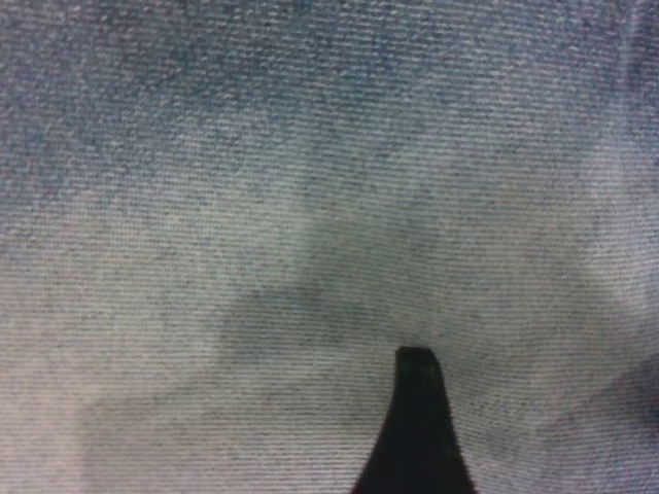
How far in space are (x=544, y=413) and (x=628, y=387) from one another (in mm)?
19

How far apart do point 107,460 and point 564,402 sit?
92mm

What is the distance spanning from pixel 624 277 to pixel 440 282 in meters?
0.04

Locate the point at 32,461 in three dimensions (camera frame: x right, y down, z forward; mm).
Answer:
(-57, 39, 120)

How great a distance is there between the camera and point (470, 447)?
0.436 ft

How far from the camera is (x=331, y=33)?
0.356ft

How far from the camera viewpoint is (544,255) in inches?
4.82

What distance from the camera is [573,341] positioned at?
0.419 ft

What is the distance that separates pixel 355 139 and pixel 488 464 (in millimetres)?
74

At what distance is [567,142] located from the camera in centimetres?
11.8

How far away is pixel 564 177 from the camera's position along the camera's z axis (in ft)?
0.39

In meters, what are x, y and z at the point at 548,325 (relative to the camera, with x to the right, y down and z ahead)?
(0.042, 0.014, 0.126)

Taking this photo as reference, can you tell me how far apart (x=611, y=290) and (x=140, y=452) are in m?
0.10

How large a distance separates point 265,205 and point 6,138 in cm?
4.4

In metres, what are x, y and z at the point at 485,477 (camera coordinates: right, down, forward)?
(0.032, 0.047, 0.135)

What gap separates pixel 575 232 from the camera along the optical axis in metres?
0.12

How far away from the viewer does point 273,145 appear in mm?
112

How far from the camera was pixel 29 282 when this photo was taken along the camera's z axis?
11.2 centimetres
